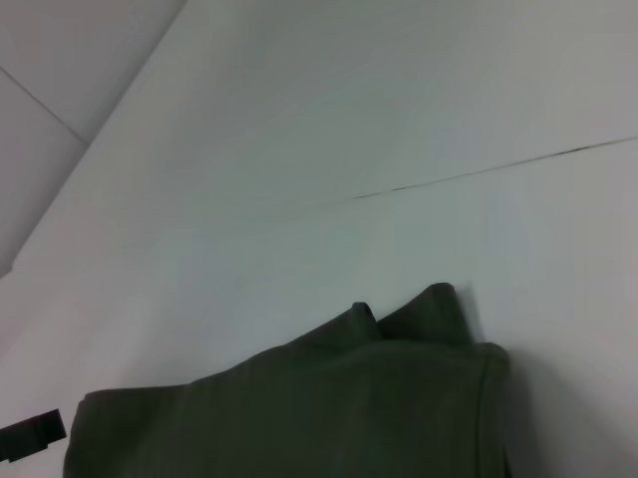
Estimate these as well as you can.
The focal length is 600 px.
Is it pixel (x=174, y=291) or pixel (x=413, y=279) that's closer to the camera? Looks like pixel (x=413, y=279).
Based on this photo, what's the distance between pixel (x=124, y=410) and pixel (x=478, y=304)? Roughly 25.2 cm in a straight line.
Of the two, pixel (x=535, y=268) and pixel (x=124, y=410), which one is farther back? Pixel (x=124, y=410) is more distant.
Between pixel (x=540, y=415) and pixel (x=478, y=304), which is nearer the lens? Pixel (x=540, y=415), I think.
Could you estimate how far pixel (x=417, y=76) is from the camera? I'd say 48.3 cm.
What's the spatial distance between pixel (x=413, y=279) and pixel (x=535, y=268)? I get 7.0 cm.
How much is the distance from pixel (x=174, y=291) to pixel (x=540, y=415)? Close to 32.5 cm.
